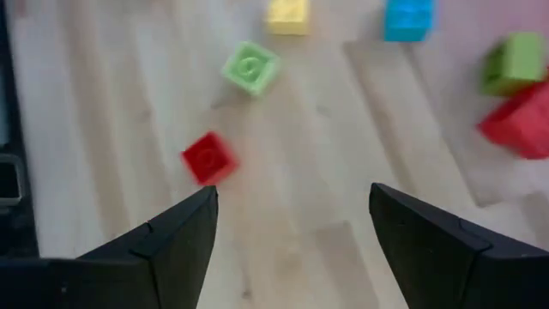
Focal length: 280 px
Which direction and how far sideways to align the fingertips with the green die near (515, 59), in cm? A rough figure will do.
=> right: 14 cm
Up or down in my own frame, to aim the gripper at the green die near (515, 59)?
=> up
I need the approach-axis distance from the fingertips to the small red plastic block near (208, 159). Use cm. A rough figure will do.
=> 10 cm
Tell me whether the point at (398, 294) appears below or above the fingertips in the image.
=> below
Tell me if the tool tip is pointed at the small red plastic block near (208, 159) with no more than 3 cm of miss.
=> no
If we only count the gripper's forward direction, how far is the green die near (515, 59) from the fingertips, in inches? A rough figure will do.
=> 3 in
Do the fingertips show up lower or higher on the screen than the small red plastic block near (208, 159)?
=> lower
